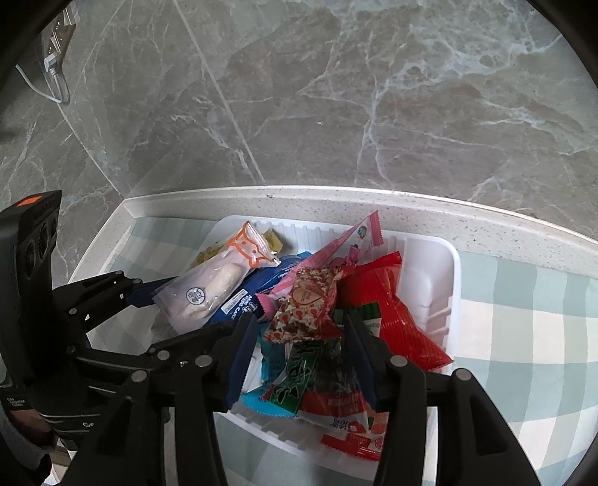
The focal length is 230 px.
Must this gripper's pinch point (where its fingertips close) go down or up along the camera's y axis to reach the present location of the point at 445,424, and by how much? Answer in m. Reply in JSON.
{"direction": "down", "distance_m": 0.020}

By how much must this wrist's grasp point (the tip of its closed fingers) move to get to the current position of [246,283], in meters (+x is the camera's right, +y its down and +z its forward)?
(-0.044, -0.017, 0.053)

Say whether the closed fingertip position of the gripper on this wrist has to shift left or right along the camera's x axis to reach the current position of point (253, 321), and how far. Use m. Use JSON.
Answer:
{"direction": "left", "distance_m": 0.024}

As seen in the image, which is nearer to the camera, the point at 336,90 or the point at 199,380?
the point at 199,380

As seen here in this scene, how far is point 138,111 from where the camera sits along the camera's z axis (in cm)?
18.9

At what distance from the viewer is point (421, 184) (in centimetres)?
16.3

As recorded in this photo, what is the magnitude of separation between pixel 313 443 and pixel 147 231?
1.479 ft

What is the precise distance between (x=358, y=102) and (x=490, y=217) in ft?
0.460

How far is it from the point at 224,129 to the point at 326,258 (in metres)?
0.158

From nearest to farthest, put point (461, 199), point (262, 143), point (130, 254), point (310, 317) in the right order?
1. point (310, 317)
2. point (461, 199)
3. point (262, 143)
4. point (130, 254)

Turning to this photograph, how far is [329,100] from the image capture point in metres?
0.135

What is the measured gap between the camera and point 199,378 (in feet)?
0.209

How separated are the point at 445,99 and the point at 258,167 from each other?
184 millimetres

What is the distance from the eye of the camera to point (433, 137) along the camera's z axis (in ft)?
0.411

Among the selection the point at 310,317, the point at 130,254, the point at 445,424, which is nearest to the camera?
the point at 445,424

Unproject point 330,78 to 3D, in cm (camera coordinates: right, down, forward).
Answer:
(2.1, -12.4, 12.0)

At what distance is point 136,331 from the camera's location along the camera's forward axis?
251mm

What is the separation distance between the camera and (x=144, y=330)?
0.810 feet

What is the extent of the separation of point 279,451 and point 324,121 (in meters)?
0.262

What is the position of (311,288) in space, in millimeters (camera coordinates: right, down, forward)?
(8, 18, 142)

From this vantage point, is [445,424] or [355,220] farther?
[355,220]

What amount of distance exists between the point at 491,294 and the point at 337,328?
0.154 meters

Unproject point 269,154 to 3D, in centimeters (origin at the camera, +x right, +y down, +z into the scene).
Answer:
(-2.9, -10.1, 20.1)

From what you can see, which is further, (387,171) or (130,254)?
(130,254)

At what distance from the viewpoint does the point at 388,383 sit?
6.8 cm

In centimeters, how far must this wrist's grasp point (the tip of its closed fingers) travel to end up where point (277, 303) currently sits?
3.2

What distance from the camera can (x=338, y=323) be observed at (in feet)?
0.410
